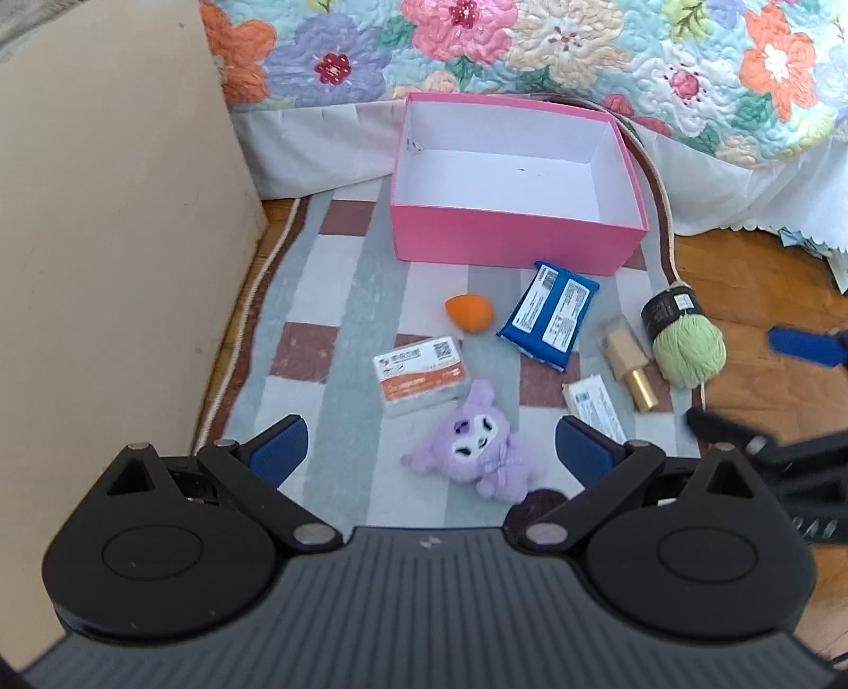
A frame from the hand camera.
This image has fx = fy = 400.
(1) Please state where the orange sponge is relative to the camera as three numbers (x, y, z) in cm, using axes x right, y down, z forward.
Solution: (4.6, -2.2, 41.6)
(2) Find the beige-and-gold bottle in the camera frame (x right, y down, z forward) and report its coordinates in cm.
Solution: (22.2, 3.6, 38.9)
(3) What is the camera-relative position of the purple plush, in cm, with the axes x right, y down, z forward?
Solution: (4.8, 10.8, 35.8)
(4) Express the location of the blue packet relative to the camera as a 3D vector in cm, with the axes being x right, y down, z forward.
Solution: (13.5, -1.6, 42.2)
